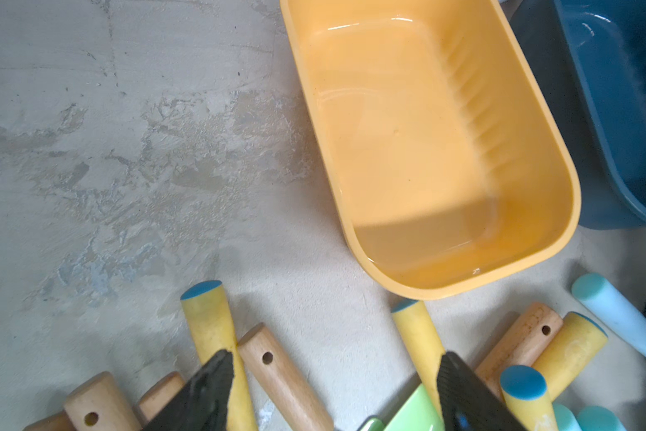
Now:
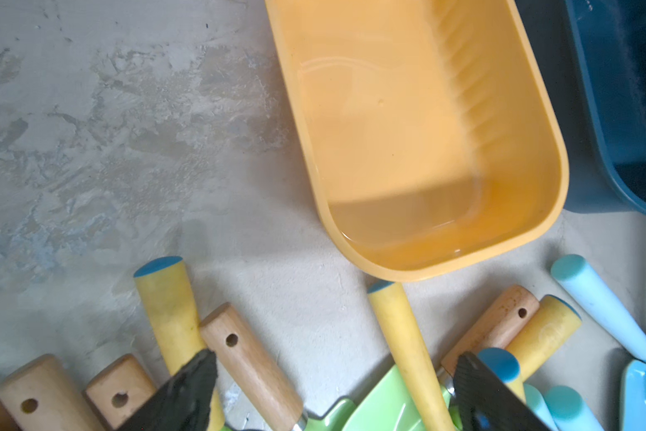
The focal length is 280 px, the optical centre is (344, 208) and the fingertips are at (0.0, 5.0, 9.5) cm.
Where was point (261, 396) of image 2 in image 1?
[295, 413]
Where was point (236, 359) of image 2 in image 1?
[271, 376]
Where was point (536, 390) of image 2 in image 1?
[567, 410]
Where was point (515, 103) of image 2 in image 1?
[523, 127]
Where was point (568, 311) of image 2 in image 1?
[592, 328]
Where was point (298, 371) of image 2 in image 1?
[327, 390]
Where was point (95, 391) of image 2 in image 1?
[147, 405]
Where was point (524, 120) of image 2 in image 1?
[533, 143]
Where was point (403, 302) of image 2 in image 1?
[426, 321]
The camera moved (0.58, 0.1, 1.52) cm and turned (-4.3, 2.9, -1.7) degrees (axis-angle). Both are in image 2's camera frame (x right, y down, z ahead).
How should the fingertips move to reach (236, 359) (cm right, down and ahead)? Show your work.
Match in image 1: (271, 376)
Lens distortion: small
Without the rotation = (271, 376) rotated by (4.3, -2.9, 1.7) degrees = (254, 348)
Shift in x = 254 − 236 = 18 px
Pixels from centre = 254 − 344 = -90 px
Depth = (focal length × move right − pixels from centre × move ahead) ÷ shift = (280 × 0.58 − (-90) × 1.52) ÷ 18 = (162.4 − (-136.8)) ÷ 18 = 299.2 ÷ 18 = 16.6 cm
Right of the camera ≈ -6.4 cm
Down from the camera ≈ 8.4 cm
Offset = (right, down, depth) − fingertips = (-6.4, 8.4, 16.6) − (0.0, 5.0, 9.5) = (-6.4, 3.4, 7.1) cm
Would closing now pinch that exact spot? no
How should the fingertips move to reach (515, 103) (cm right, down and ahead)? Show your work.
Match in image 1: (523, 127)
Lens distortion: small, but non-square pixels can throw off triangulation
Estimated depth ≈ 19.0 cm
Right of the camera ≈ 11.6 cm
Down from the camera ≈ -6.7 cm
Offset = (right, down, depth) − fingertips = (11.6, -6.7, 19.0) − (0.0, 5.0, 9.5) = (11.6, -11.7, 9.5) cm
Would closing now pinch that exact spot? no
